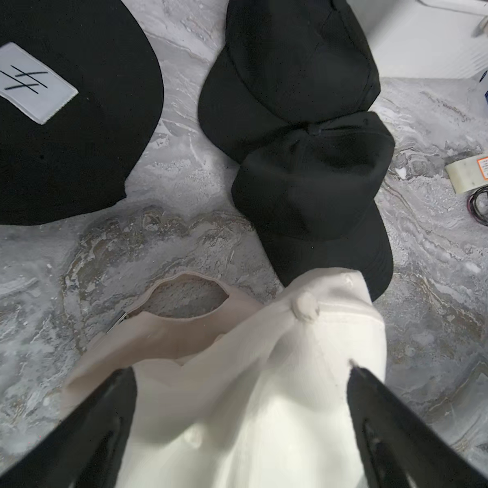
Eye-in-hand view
[request] If this shot were printed on clear film and looked at from the back, would the black brim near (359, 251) appear on the left or right of the small white tag near (9, 72)?
[reply] left
[request] Pushed sideways the short way to the frame's border, which border does the black brim hit, right or left?
[reply] right
[request] Does the small white tag near (9, 72) fail to be farther from the camera than the black brim?
[reply] yes
[request] If the gripper always grabs whichever remaining object is closest to the camera, would it grab the black brim earlier than the small white tag near (9, 72)?
[reply] no
[request] In image coordinates where y increases downward, which object has the smaller y value: the black brim or the small white tag near (9, 72)?
[reply] the small white tag
